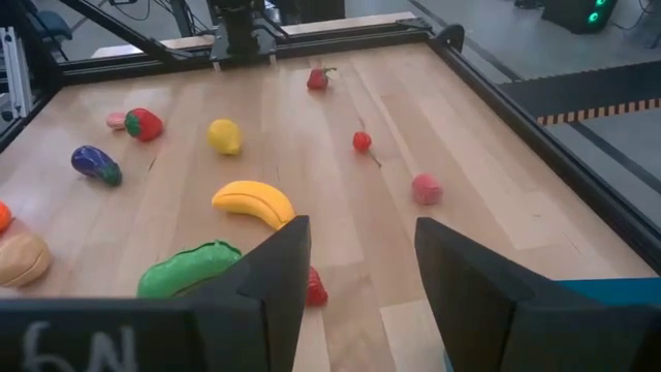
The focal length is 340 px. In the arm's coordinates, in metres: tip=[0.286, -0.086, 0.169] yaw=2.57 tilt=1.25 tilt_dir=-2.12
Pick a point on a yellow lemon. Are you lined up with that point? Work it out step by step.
Yellow lemon: at (223, 133)
Going straight down, the gripper lands: below the picture
Offset right in the picture ≈ -0.151 m
Offset up in the picture ≈ 0.294 m
Picture right, in the arm's axes = (cos(yaw), sin(yaw)) = (cos(2.57), sin(2.57)) = (-0.841, 0.541)
Picture up, in the arm's axes = (-sin(yaw), cos(yaw)) = (-0.541, -0.841)
Move = offset right × picture right + offset up × picture up = -0.151 × (-0.841, 0.541) + 0.294 × (-0.541, -0.841) = (-0.032, -0.329) m
Target = tip + move = (0.286, -0.086) + (-0.032, -0.329) = (0.254, -0.415) m
Distance to move = √((-0.032)² + (-0.329)²) = 0.331 m
Lined up (within 0.02 m)? 0.331 ≥ 0.02, so no
